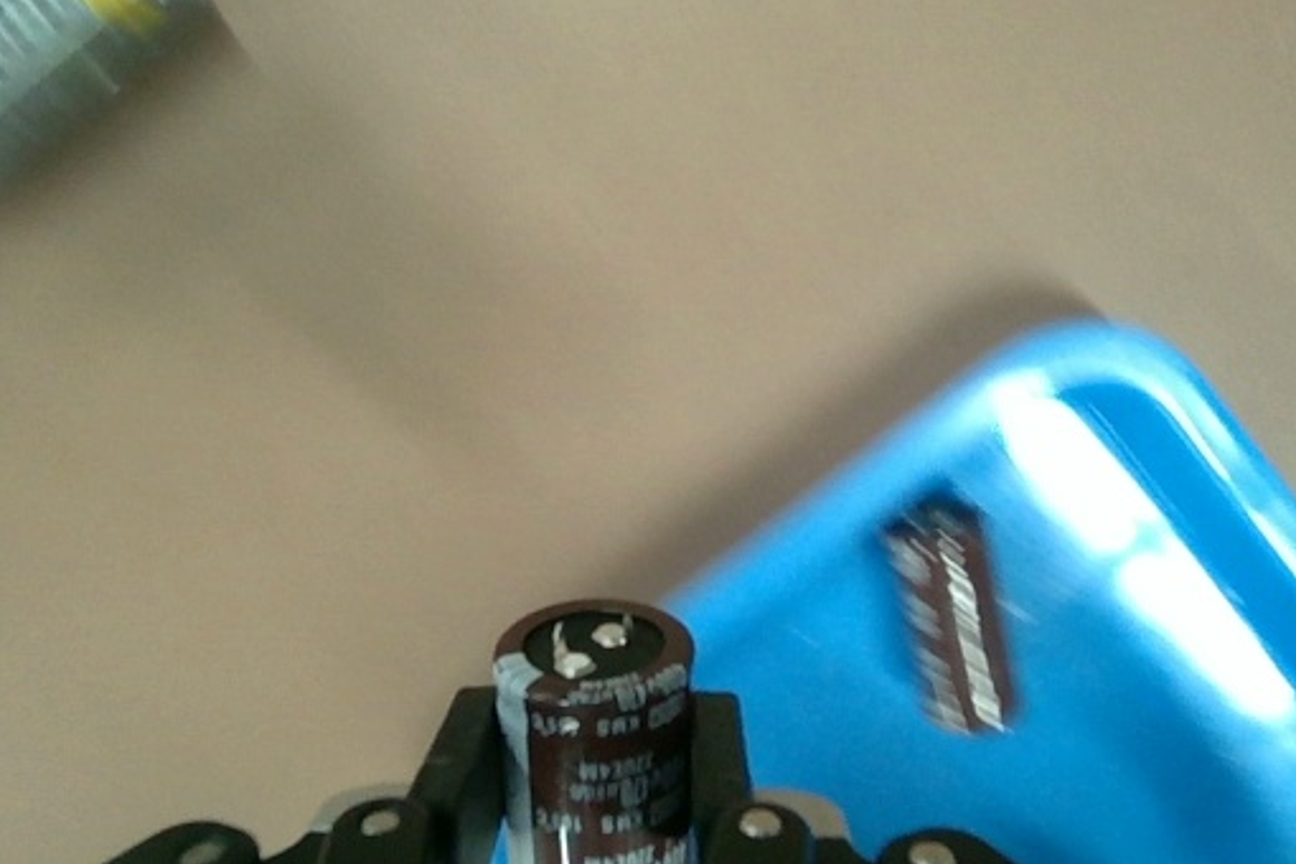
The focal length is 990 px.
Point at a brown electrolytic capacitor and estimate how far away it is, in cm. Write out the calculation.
Location: (938, 545)
Opposite edges: (927, 505), (983, 729)
Span in pixels = √((983 − 927)² + (729 − 505)²) = 231 px
Actual span ≈ 6.5 cm
Depth = focal length × actual span ÷ span in pixels = 990 × 6.5 ÷ 231 = 27.9 cm
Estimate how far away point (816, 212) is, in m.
0.282
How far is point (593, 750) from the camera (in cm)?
13.9
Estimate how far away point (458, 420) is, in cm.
30.2
